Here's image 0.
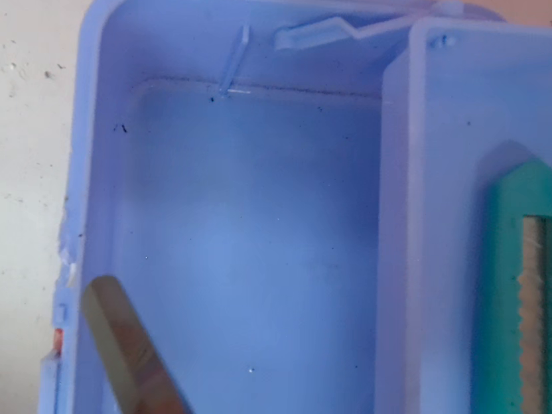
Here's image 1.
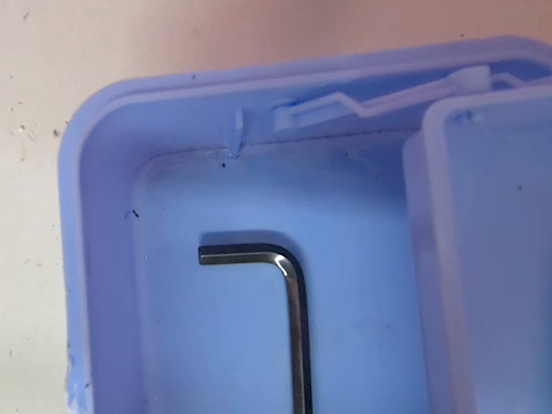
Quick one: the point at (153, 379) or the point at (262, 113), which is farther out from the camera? point at (153, 379)
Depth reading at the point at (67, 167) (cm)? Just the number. 13
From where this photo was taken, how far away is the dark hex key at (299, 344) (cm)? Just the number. 20
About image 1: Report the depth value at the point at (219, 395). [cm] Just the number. 19
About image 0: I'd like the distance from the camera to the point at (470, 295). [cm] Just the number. 16
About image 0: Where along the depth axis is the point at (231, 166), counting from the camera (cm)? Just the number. 22
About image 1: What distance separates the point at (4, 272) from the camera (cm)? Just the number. 19
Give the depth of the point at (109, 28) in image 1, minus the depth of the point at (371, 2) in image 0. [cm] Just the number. 4
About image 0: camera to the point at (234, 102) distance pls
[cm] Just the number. 22
